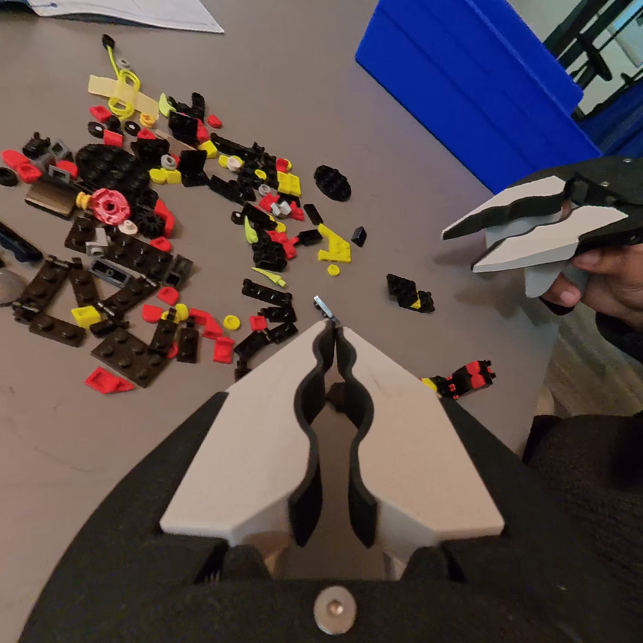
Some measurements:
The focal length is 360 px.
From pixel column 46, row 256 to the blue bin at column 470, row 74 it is 16.5 in.
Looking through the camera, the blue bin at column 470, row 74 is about 15.6 in away.
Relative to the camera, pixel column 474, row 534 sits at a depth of 2.3 in.
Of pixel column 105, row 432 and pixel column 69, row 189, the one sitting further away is pixel column 69, row 189.
